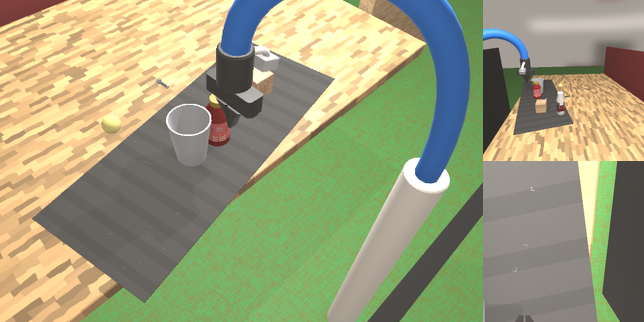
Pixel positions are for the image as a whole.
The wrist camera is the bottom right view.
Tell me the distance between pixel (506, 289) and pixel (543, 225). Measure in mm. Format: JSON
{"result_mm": 66}

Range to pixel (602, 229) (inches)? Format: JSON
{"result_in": 41.8}

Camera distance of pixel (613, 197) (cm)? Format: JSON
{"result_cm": 101.6}

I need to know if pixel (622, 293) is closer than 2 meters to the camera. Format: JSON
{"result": true}

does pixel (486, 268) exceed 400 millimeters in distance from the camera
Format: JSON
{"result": false}

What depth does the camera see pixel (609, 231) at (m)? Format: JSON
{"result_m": 1.070}

